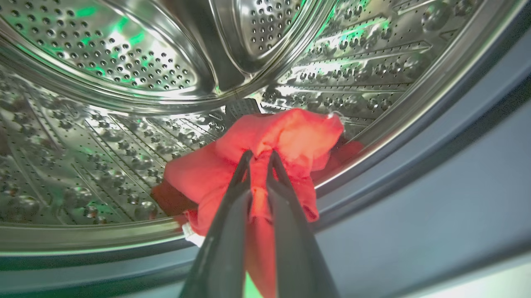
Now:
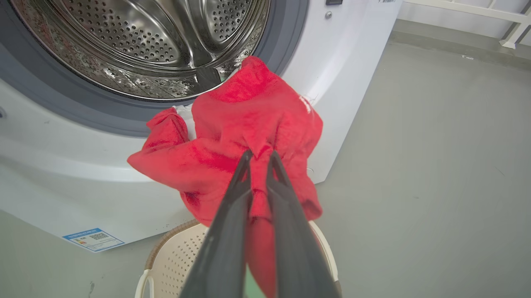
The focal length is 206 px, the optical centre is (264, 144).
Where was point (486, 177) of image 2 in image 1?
out of view
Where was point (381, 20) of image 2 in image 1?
out of view
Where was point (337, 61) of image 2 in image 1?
out of view
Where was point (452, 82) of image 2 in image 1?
out of view
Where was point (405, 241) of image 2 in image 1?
out of view
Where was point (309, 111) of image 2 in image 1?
moved
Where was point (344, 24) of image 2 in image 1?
out of view
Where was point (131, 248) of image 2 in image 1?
out of view
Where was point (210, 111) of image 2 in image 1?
moved
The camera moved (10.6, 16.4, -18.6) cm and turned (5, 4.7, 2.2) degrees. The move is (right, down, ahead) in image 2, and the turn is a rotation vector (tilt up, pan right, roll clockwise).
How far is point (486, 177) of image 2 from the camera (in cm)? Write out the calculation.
Same point in image 1: out of view, so can't triangulate
Depth by eye ≈ 61.4 cm
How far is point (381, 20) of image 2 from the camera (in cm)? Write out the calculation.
Same point in image 1: out of view, so can't triangulate
Depth by eye ≈ 26.0 cm
